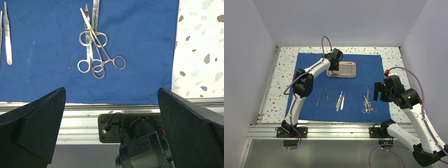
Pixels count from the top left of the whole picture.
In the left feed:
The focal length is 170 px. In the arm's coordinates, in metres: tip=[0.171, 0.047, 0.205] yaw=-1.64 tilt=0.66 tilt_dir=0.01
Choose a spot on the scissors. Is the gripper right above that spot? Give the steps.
Scissors: pixel (95, 44)
Going straight down, the gripper lands at: (118, 60)
Error right in the image ~ -0.046 m
Error up in the image ~ 0.033 m
Image right, in the arm's axes = (cos(yaw), sin(yaw)) = (cos(-1.64), sin(-1.64)) = (-0.069, -0.998)
Image up, in the arm's axes = (-sin(yaw), cos(yaw)) = (0.998, -0.069)
Move = error right * image right + error up * image up = -0.046 * (-0.069, -0.998) + 0.033 * (0.998, -0.069) = (0.036, 0.044) m
Goal = tip + move = (0.171, 0.047) + (0.036, 0.044) = (0.207, 0.091) m
Distance to move = sqrt(0.036**2 + 0.044**2) = 0.057 m
Lined up (within 0.02 m)? 0.057 >= 0.02, so no
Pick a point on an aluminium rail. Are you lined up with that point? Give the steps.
Aluminium rail: pixel (80, 113)
Going straight down, the gripper lands at: (118, 60)
Error right in the image ~ -0.086 m
Error up in the image ~ -0.125 m
Image right, in the arm's axes = (cos(yaw), sin(yaw)) = (cos(-1.64), sin(-1.64)) = (-0.069, -0.998)
Image up, in the arm's axes = (-sin(yaw), cos(yaw)) = (0.998, -0.069)
Move = error right * image right + error up * image up = -0.086 * (-0.069, -0.998) + (-0.125) * (0.998, -0.069) = (-0.119, 0.094) m
Goal = tip + move = (0.171, 0.047) + (-0.119, 0.094) = (0.052, 0.141) m
Distance to move = sqrt((-0.119)**2 + 0.094**2) = 0.152 m
Lined up (within 0.02 m)? 0.152 >= 0.02, so no
